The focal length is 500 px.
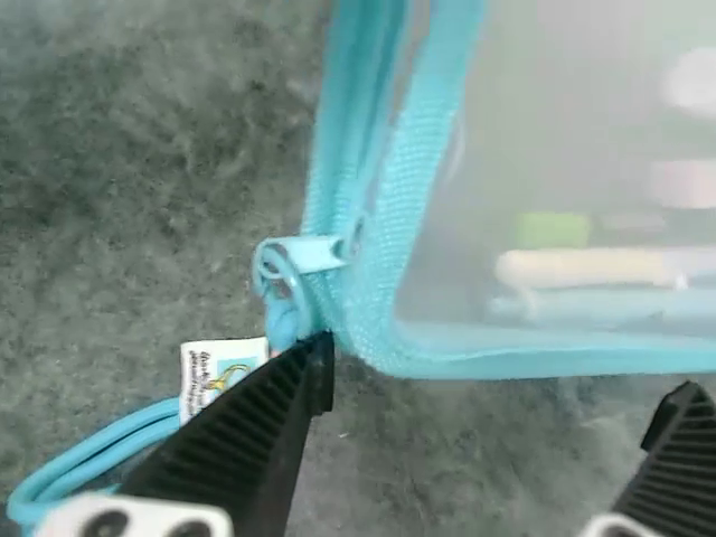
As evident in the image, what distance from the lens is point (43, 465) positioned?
161 millimetres

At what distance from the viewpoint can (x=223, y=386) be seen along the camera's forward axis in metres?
0.17

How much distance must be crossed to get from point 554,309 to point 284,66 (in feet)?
0.42

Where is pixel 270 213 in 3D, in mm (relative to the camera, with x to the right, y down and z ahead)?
(-34, -19, 174)

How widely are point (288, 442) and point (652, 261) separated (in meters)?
0.16

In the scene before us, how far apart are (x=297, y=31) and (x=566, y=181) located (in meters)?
0.11

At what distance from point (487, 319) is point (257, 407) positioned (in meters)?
0.10

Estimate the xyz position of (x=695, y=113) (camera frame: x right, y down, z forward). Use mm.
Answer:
(128, -61, 197)

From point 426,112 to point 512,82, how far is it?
8.2 centimetres

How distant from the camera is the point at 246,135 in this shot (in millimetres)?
173

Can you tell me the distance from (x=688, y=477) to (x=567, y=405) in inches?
4.44

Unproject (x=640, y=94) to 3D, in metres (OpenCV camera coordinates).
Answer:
(0.102, -0.065, 0.189)

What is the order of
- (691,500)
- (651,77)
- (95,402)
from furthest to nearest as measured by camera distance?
(651,77), (95,402), (691,500)

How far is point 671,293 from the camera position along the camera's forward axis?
19.8 centimetres

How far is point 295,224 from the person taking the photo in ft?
0.58

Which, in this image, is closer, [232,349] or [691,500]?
[691,500]

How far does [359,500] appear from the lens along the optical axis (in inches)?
7.10

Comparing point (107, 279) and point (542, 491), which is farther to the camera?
point (542, 491)

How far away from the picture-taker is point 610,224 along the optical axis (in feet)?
0.61

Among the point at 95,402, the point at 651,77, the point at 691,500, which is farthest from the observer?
the point at 651,77

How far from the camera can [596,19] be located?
191mm

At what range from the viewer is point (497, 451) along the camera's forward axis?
190 millimetres
